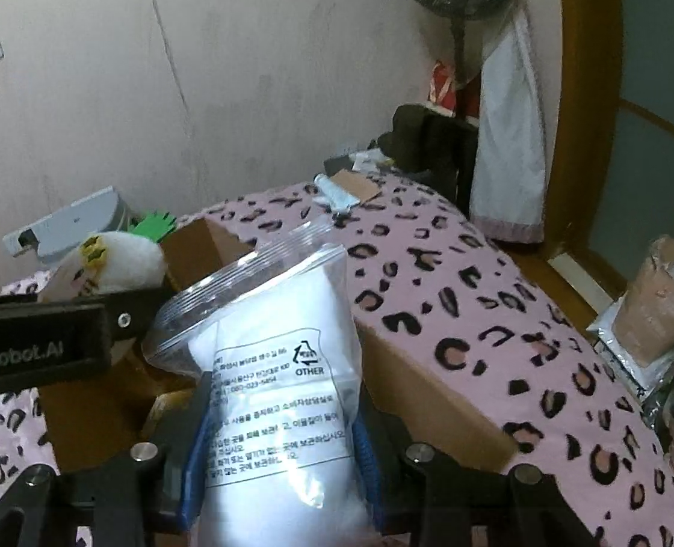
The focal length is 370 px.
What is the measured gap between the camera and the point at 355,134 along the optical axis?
1.272 metres

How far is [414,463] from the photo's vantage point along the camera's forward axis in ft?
0.236

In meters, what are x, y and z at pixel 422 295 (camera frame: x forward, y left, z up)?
(0.388, -0.092, -0.023)

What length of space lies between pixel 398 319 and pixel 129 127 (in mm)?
1038

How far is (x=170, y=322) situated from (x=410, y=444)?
10.2 centimetres

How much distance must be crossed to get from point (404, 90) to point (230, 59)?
0.625m

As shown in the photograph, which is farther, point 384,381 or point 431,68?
point 431,68

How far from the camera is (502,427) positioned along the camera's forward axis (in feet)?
0.863

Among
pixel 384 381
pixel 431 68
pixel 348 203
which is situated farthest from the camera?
pixel 431 68

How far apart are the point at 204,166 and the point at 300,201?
0.705 m

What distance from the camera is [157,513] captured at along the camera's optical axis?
55 millimetres

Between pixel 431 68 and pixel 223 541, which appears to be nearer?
pixel 223 541

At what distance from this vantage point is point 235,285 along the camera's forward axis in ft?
0.428

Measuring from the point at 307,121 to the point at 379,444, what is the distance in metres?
1.232

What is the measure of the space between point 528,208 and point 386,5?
0.812 m

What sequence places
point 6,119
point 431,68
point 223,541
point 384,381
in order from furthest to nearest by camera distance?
point 431,68, point 6,119, point 384,381, point 223,541

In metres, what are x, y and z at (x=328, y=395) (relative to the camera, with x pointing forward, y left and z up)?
(0.090, 0.002, -0.031)

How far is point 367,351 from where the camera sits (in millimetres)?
168

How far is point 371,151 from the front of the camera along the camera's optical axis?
4.163 ft

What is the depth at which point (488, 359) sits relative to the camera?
317 mm

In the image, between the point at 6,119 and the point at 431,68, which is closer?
the point at 6,119

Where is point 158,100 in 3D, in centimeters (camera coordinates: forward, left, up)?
(94.6, 52.2, 53.6)

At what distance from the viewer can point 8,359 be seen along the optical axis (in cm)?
6.0
